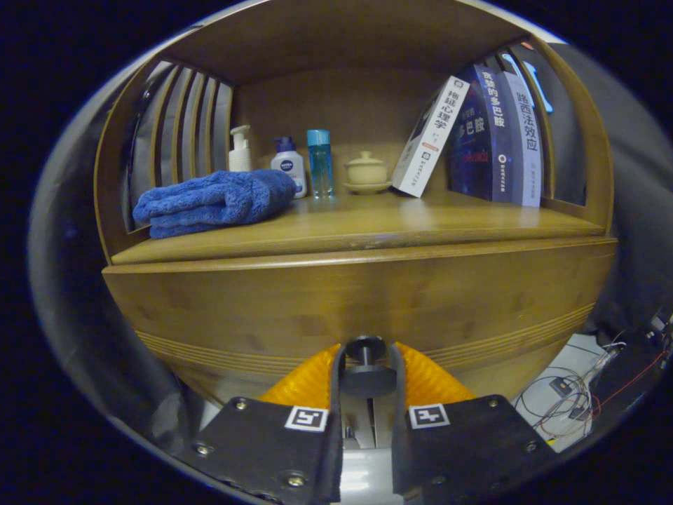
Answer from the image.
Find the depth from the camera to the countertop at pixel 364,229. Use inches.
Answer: ~5.9 inches
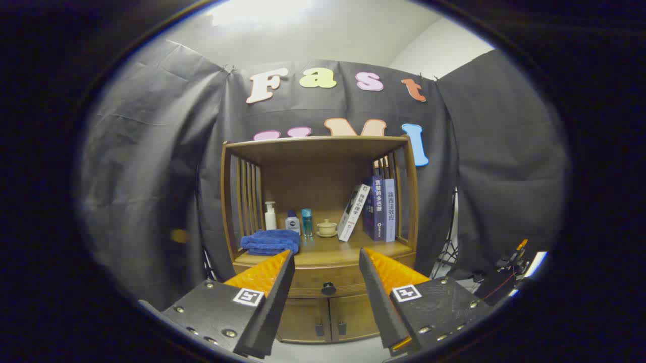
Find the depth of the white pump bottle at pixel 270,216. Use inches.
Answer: ~26.2 inches
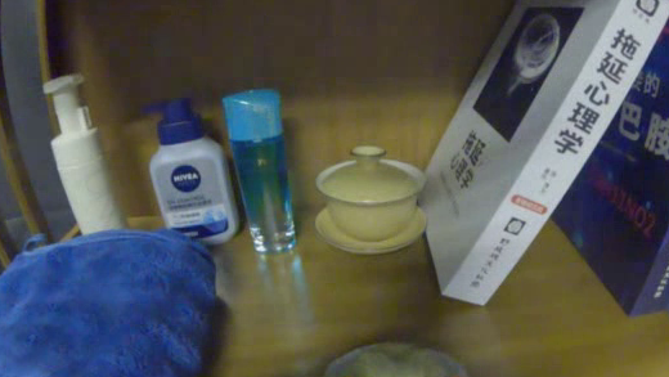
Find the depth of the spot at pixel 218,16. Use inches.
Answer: ~13.0 inches
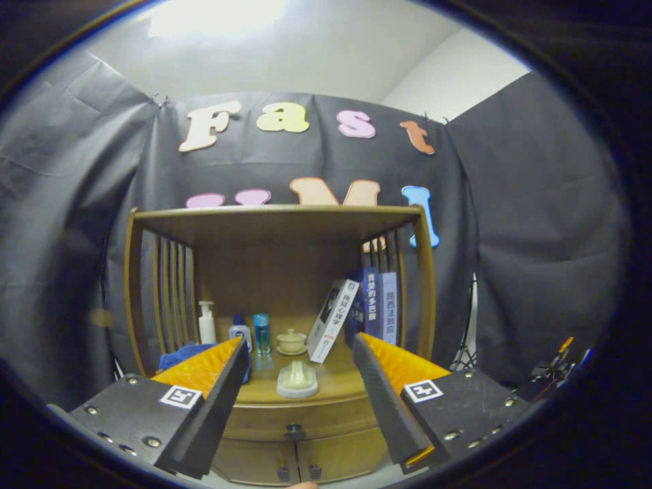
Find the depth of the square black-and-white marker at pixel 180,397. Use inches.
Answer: ~1.9 inches
